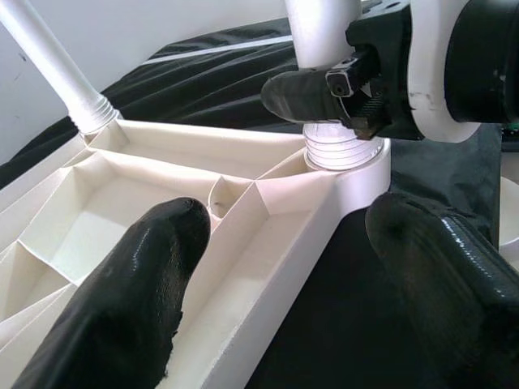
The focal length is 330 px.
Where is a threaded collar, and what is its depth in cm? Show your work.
Position in the image: (341, 150)
Opposite edges: (306, 147), (381, 147)
Size in pixels = 381 − 306 = 75 px
Real size ≈ 4.4 cm
Depth = focal length × real size ÷ size in pixels = 330 × 4.4 ÷ 75 = 19.4 cm
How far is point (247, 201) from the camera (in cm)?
20.6
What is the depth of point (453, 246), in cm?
6.5
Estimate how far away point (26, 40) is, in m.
0.33
